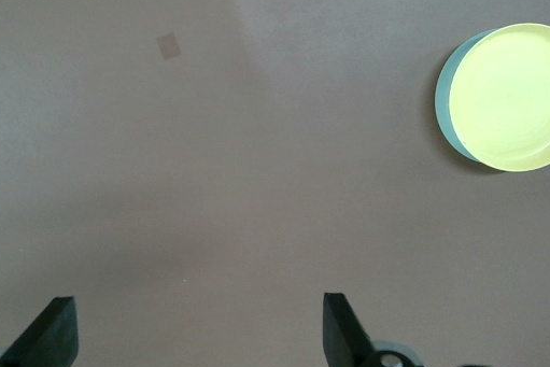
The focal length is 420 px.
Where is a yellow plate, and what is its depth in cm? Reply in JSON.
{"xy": [510, 83], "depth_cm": 54.7}
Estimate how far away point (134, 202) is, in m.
0.564
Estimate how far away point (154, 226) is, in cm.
56.7
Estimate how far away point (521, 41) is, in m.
0.539
